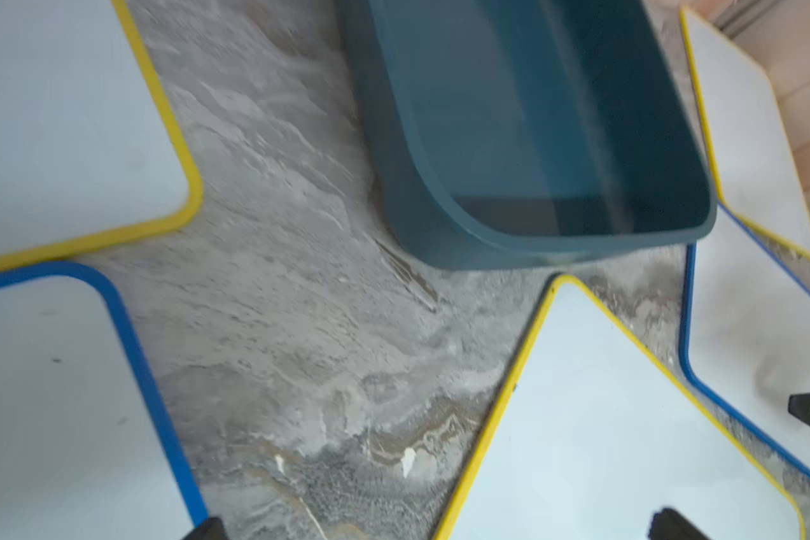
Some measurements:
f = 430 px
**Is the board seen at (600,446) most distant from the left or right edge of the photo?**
left

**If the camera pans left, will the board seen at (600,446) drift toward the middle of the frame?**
no

